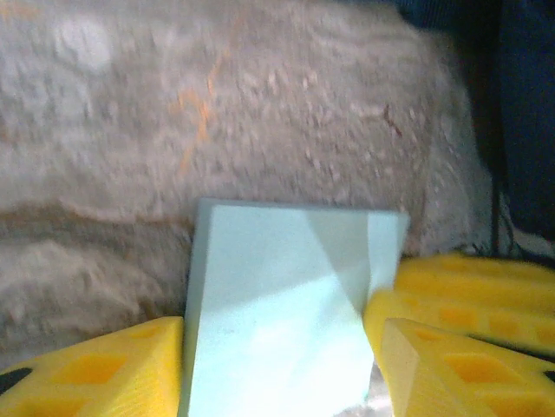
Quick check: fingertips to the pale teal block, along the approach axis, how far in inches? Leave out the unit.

0.4

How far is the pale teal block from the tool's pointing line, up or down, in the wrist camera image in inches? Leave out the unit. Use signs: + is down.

-0.4

